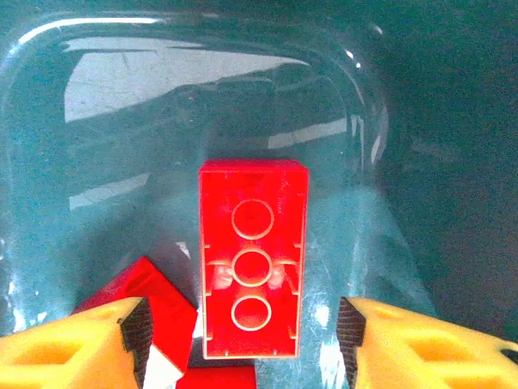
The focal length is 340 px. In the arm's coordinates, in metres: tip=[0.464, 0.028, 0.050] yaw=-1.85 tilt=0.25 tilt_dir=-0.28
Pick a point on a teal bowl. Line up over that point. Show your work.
Teal bowl: pixel (98, 140)
Spot straight below the gripper: (245, 289)
Gap right in the picture ≈ -0.051 m
Gap up in the picture ≈ 0.046 m
Picture right, in the arm's axes = (cos(yaw), sin(yaw)) = (cos(-1.85), sin(-1.85)) = (-0.276, -0.961)
Picture up, in the arm's axes = (-sin(yaw), cos(yaw)) = (0.961, -0.276)
Move = gap right · picture right + gap up · picture up = -0.051 · (-0.276, -0.961) + 0.046 · (0.961, -0.276) = (0.058, 0.036) m
Goal = tip + move = (0.464, 0.028) + (0.058, 0.036) = (0.522, 0.064) m
Distance to move = √(0.058² + 0.036²) = 0.068 m
Lined up already (within 0.02 m)? 0.068 ≥ 0.02, so no
